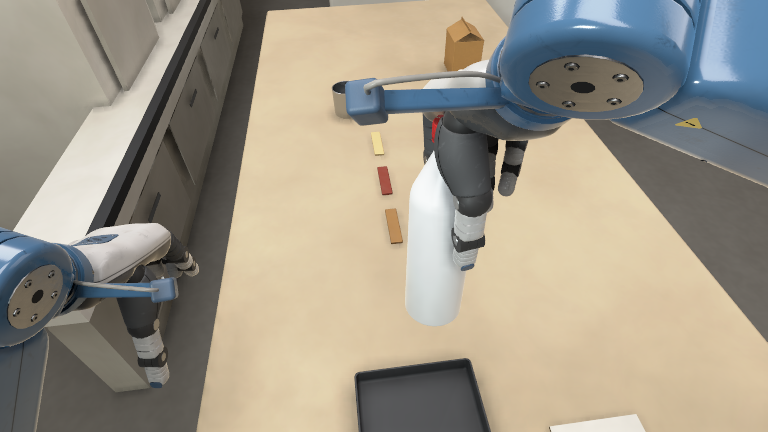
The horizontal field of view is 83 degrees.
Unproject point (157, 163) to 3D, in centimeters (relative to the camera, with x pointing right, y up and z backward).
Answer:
(-95.9, 22.2, -184.9)

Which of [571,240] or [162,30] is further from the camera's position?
[162,30]

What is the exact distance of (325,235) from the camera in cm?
110.0

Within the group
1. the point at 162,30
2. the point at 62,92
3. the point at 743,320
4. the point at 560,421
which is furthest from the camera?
the point at 162,30

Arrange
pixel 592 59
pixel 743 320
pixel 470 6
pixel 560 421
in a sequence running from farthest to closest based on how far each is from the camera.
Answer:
pixel 470 6 → pixel 743 320 → pixel 560 421 → pixel 592 59

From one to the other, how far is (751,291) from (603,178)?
133.8 centimetres

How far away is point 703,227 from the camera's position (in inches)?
88.29

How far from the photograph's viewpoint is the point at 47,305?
0.334 m

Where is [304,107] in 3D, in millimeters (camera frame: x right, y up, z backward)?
(-279, 381, -1534)

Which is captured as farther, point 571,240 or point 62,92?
point 62,92

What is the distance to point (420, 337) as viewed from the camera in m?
0.894

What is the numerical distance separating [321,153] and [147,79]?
116.4 centimetres

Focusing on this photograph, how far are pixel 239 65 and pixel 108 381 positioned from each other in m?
2.746

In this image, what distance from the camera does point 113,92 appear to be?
1.851 metres

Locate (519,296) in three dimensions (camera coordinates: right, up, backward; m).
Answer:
(0.298, -0.177, -0.960)

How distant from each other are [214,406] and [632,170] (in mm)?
2584

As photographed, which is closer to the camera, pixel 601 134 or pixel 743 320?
pixel 743 320

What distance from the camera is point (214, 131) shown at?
291.2 centimetres

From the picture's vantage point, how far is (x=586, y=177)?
123.8 centimetres

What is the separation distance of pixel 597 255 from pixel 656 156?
6.716ft

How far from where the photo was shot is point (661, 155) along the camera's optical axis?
8.759 feet

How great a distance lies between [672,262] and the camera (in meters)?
1.018

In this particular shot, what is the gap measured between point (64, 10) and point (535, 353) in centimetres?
190.0
